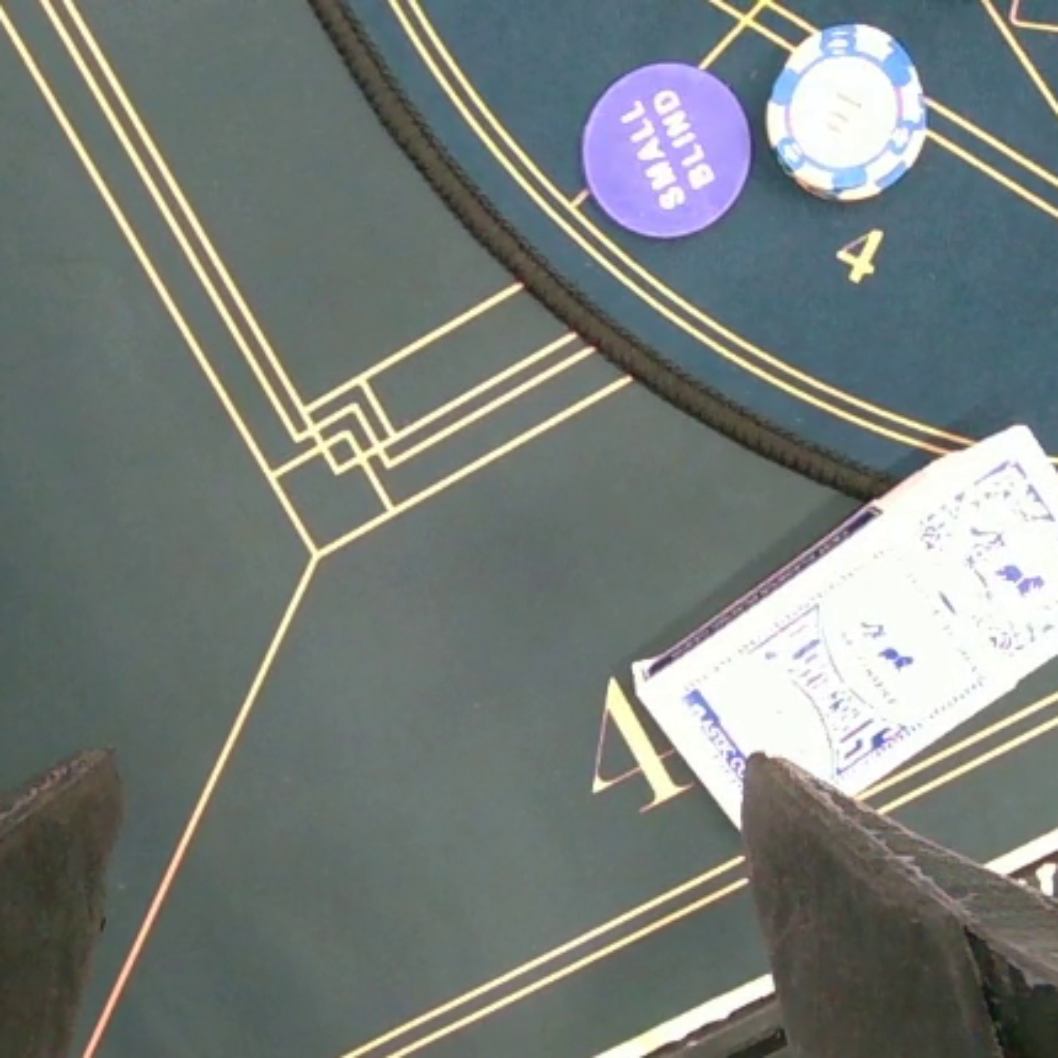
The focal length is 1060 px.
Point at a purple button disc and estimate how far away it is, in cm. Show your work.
Location: (665, 151)
Opposite edges: (651, 64), (680, 236)
Size in the image = √((680 - 651)² + (236 - 64)²) = 174 px
Real size ≈ 4.8 cm
Distance = focal length × real size / size in the image = 1060 × 4.8 / 174 = 29.2 cm
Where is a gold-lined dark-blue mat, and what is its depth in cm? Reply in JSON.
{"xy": [1002, 345], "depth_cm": 30.7}
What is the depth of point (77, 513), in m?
0.33
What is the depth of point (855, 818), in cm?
11.2
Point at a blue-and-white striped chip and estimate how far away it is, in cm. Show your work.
Location: (847, 109)
Opposite edges: (766, 113), (926, 113)
Size in the image = 926 - 766 = 160 px
Real size ≈ 4.2 cm
Distance = focal length × real size / size in the image = 1060 × 4.2 / 160 = 27.8 cm
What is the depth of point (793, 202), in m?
0.30
